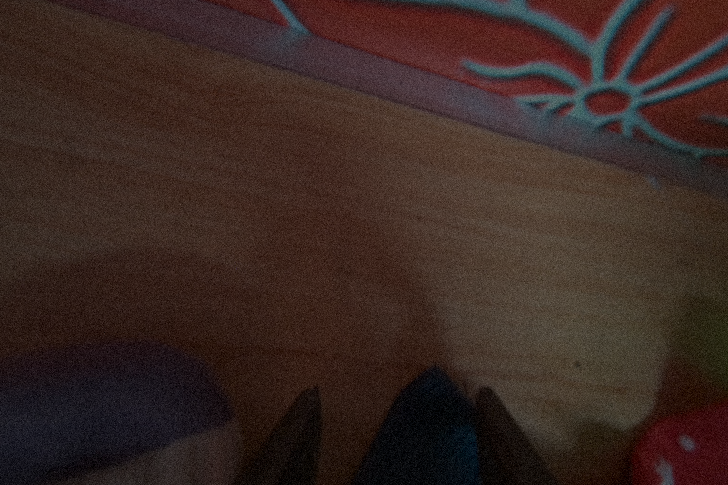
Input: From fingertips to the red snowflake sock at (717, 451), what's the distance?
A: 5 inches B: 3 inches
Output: A
